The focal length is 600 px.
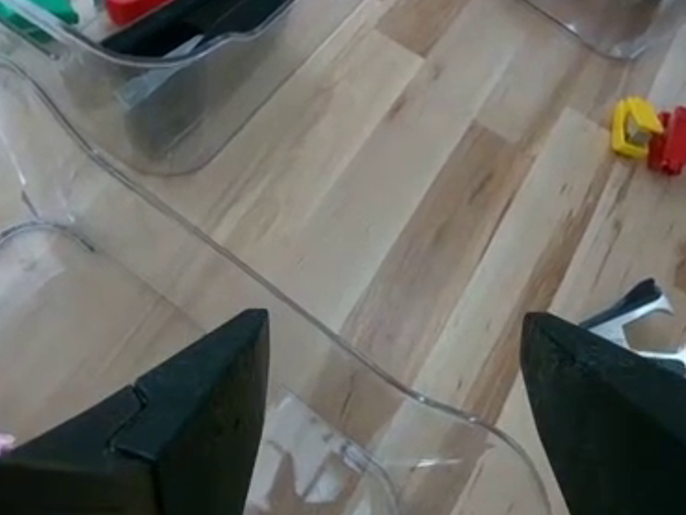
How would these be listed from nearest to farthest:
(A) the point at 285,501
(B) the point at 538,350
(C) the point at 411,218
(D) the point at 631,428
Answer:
1. (D) the point at 631,428
2. (B) the point at 538,350
3. (A) the point at 285,501
4. (C) the point at 411,218

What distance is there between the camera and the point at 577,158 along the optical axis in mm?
367

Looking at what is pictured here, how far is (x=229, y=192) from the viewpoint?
1.033 feet

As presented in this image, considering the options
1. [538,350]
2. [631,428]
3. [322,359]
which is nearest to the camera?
[631,428]

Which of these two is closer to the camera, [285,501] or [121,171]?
[285,501]

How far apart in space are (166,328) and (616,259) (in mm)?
251

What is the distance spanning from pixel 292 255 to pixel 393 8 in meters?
0.18

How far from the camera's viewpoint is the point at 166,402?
0.07 m

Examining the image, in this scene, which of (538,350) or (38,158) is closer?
(538,350)

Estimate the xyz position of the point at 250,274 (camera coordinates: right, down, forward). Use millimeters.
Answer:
(-46, 8, 301)

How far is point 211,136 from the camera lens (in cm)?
32.4

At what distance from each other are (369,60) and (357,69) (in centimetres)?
1.0

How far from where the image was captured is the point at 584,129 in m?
0.38

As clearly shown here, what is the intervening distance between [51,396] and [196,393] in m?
0.23

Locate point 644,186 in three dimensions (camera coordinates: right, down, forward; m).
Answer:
(0.186, -0.044, 0.369)

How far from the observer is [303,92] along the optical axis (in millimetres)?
346

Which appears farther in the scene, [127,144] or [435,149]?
[435,149]

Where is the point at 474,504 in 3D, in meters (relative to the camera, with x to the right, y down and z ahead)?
(0.062, 0.116, 0.283)

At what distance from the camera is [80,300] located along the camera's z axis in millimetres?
281

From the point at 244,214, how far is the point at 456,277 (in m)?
0.12

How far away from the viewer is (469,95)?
36.8cm

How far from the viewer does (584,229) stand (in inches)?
13.76

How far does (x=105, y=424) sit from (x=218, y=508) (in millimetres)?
22
